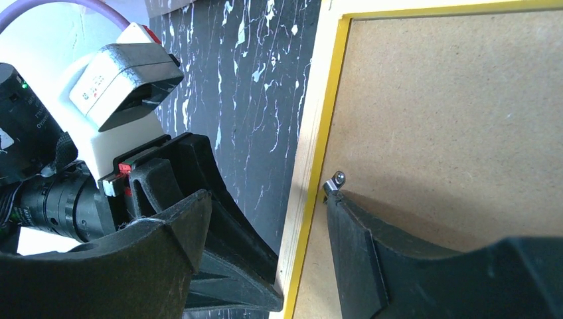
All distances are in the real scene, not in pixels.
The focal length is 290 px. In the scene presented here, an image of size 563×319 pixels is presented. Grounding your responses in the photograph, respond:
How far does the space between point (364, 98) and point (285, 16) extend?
0.101m

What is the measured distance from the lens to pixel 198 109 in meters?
0.357

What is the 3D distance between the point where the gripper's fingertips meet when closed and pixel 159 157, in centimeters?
7.2

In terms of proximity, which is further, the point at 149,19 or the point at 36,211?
the point at 149,19

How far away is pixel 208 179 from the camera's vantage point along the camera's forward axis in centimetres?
19.2

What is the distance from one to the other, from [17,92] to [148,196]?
0.095 m

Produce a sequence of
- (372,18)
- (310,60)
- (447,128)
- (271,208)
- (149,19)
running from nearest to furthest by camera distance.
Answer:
1. (447,128)
2. (372,18)
3. (310,60)
4. (271,208)
5. (149,19)

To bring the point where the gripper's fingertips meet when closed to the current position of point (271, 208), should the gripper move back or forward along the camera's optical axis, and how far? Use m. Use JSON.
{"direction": "forward", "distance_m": 0.079}

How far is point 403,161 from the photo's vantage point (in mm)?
120

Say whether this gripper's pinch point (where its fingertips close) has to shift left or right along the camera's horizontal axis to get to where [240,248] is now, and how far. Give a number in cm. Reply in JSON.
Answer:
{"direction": "left", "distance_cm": 2.0}

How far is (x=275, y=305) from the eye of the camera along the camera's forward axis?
0.600ft

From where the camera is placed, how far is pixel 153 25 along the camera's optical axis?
536 mm

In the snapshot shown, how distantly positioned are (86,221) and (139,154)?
0.060 m

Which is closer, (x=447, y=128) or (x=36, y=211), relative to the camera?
(x=447, y=128)

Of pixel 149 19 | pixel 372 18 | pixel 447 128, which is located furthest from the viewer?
pixel 149 19

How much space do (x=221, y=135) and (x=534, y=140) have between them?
0.258 metres

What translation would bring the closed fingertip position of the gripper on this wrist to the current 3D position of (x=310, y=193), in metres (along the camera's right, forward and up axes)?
(0.024, 0.013, 0.000)

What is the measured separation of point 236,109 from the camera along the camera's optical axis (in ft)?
0.885

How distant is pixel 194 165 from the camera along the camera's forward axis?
18.9cm

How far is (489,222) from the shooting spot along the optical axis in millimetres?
95

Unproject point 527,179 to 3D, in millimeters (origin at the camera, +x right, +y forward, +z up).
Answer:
(74, 86, -5)

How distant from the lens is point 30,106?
165 mm

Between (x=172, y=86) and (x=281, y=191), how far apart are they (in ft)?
0.342

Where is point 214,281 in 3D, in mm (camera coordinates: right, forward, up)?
(-43, 182, -75)

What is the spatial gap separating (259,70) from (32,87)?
51.9cm

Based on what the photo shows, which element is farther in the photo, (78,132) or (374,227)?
(78,132)

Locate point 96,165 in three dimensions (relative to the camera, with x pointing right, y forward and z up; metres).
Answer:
(-0.097, 0.149, -0.001)
